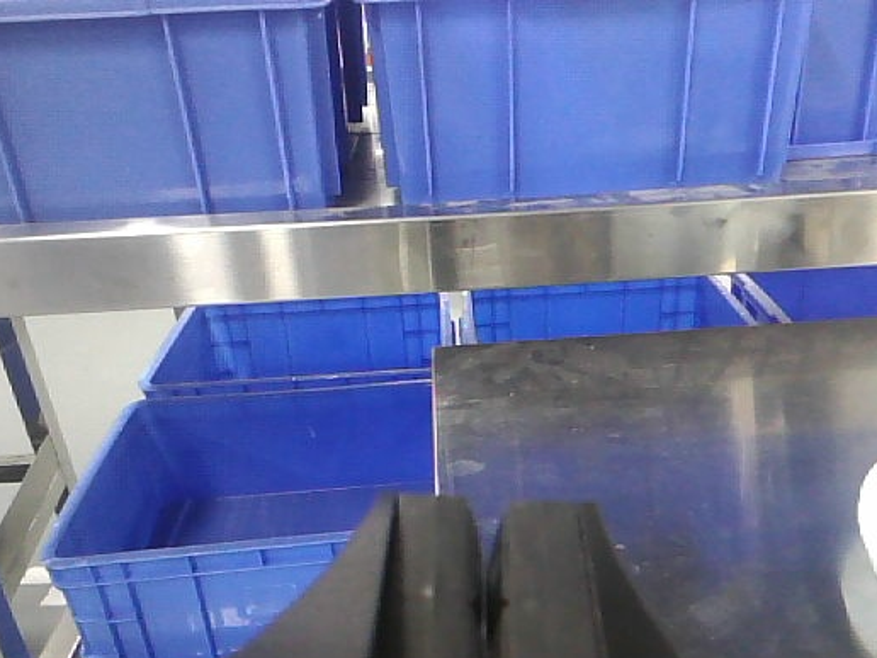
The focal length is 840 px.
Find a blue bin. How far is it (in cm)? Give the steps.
Location: (529, 97)
Edges: (379, 102), (794, 102)
Size in pixels = 794 - 379 = 415 px
Actual size ≈ 31.5 cm
Distance from the camera = focal length · actual size / size in pixels = 840 · 31.5 / 415 = 63.8 cm
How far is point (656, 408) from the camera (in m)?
0.543
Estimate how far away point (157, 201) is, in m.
0.641
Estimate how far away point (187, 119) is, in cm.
61.5
